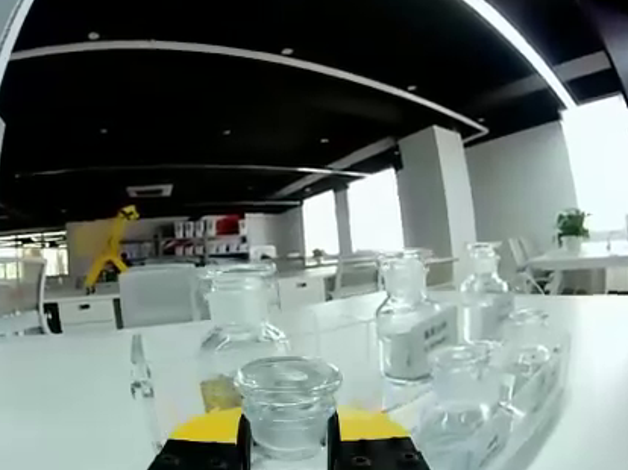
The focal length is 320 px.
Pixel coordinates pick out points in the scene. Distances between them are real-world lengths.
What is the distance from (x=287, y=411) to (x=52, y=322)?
2274 millimetres

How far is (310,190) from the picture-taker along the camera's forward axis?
543.0 cm

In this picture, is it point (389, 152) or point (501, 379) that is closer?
point (501, 379)

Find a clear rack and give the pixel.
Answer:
(518, 417)

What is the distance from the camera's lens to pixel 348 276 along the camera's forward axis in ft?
8.68

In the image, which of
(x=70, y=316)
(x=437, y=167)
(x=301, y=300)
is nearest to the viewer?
(x=70, y=316)

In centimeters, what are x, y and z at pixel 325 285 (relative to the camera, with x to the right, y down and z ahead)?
(9.7, 42.2, 265.0)

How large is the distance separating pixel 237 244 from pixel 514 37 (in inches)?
188.74

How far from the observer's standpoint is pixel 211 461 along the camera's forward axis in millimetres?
66

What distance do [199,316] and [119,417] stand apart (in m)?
0.65

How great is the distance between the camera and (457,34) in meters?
2.44

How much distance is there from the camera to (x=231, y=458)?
0.07 metres

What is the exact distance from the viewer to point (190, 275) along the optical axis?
903mm

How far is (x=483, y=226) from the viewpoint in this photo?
4.79 metres

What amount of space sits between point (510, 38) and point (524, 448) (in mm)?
3017

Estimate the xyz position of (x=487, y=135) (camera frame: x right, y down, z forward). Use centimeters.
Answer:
(287.1, -164.6, 454.2)

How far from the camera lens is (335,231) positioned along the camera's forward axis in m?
5.33

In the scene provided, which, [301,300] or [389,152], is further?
[389,152]
